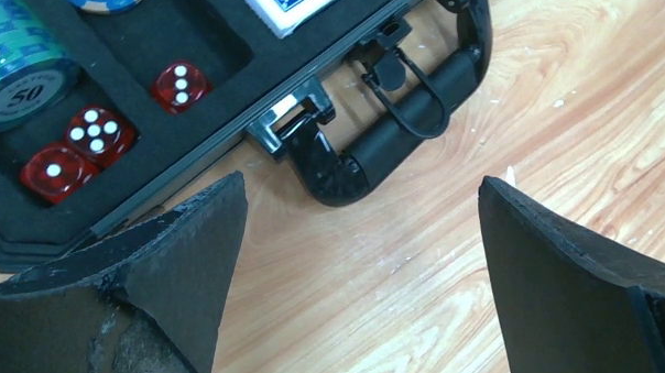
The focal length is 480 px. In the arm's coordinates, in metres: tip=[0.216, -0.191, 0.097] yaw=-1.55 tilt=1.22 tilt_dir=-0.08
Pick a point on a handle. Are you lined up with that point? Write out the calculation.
Handle: pixel (339, 177)
Where the gripper would land if lowered vertically: (310, 220)
Gap right in the image ≈ 0.007 m
Gap up in the image ≈ 0.017 m
Image right, in the arm's axes = (cos(yaw), sin(yaw)) = (cos(-1.55), sin(-1.55)) = (0.021, -1.000)
Image up, in the arm's axes = (-sin(yaw), cos(yaw)) = (1.000, 0.021)
Move = gap right × image right + gap up × image up = 0.007 × (0.021, -1.000) + 0.017 × (1.000, 0.021) = (0.017, -0.007) m
Goal = tip + move = (0.216, -0.191) + (0.017, -0.007) = (0.233, -0.198) m
Length of the move = √(0.017² + (-0.007)²) = 0.018 m
Lined up (within 0.02 m)? 0.018 < 0.02, so yes
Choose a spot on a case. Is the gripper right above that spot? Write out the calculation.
Case: pixel (194, 23)
Where the gripper would land if lowered vertically: (310, 220)
Gap right in the image ≈ -0.061 m
Gap up in the image ≈ 0.074 m
Image right, in the arm's axes = (cos(yaw), sin(yaw)) = (cos(-1.55), sin(-1.55)) = (0.021, -1.000)
Image up, in the arm's axes = (-sin(yaw), cos(yaw)) = (1.000, 0.021)
Move = gap right × image right + gap up × image up = -0.061 × (0.021, -1.000) + 0.074 × (1.000, 0.021) = (0.073, 0.063) m
Goal = tip + move = (0.216, -0.191) + (0.073, 0.063) = (0.289, -0.128) m
Length of the move = √(0.073² + 0.063²) = 0.096 m
Lined up (within 0.02 m)? 0.096 ≥ 0.02, so no
